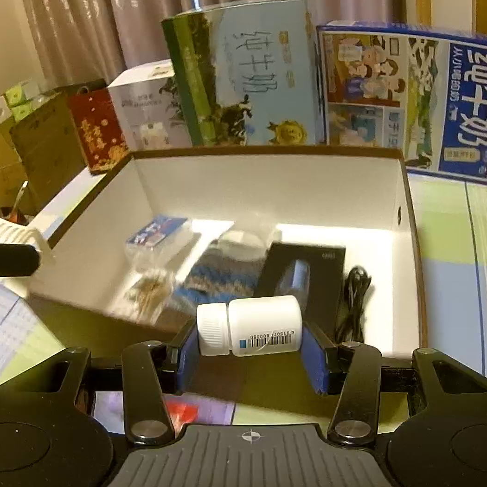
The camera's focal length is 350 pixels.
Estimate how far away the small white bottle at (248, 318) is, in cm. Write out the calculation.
True size ~ 2.3 cm
Opposite edges: (247, 298), (251, 355)
Apparent size = sqrt((251 - 247)**2 + (355 - 298)**2) = 57 px
Distance from the camera = focal length * true size / apparent size = 350 * 2.3 / 57 = 14.1 cm
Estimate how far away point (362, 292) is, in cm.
33.3
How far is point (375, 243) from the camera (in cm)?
40.0
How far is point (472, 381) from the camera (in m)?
0.07
